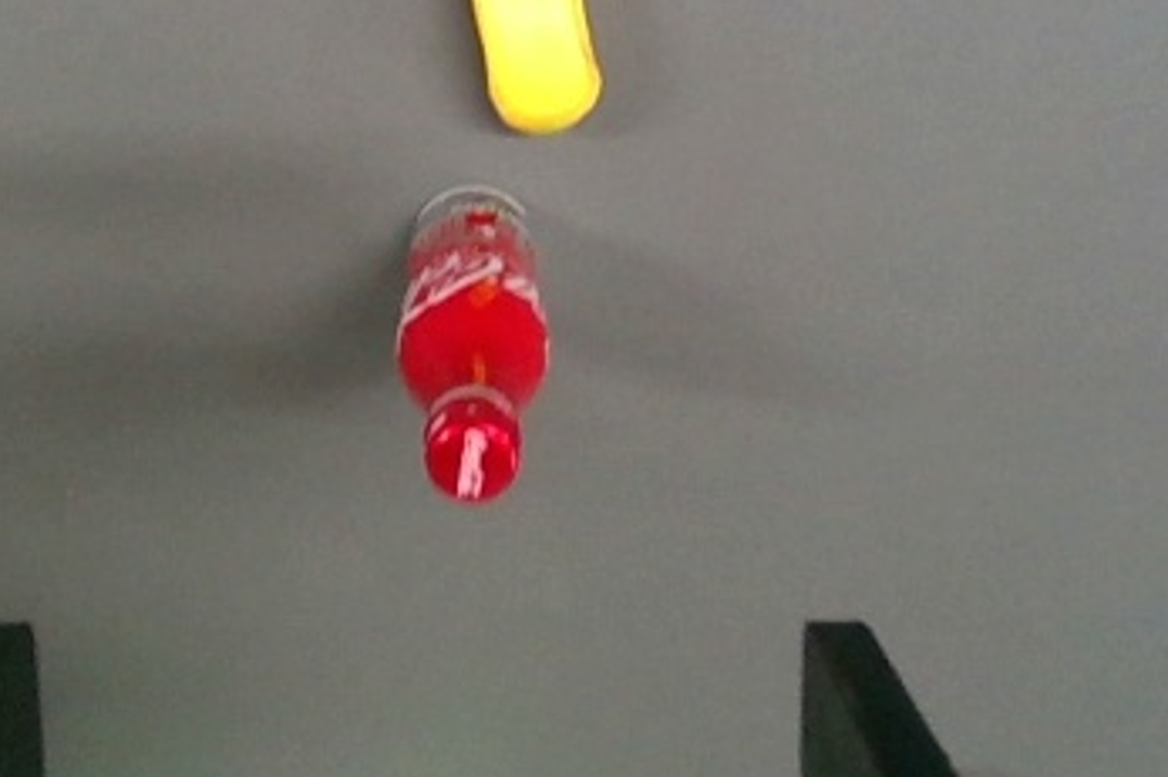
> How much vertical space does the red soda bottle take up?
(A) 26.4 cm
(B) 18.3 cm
(B)
